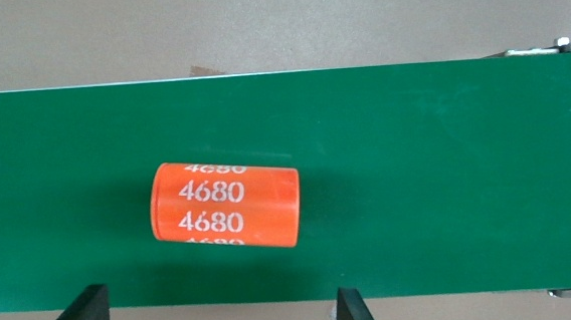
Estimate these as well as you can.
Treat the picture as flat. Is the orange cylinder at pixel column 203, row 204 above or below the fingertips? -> above
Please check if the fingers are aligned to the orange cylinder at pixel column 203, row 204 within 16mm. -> no
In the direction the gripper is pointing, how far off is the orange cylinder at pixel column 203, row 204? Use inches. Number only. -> 1.8
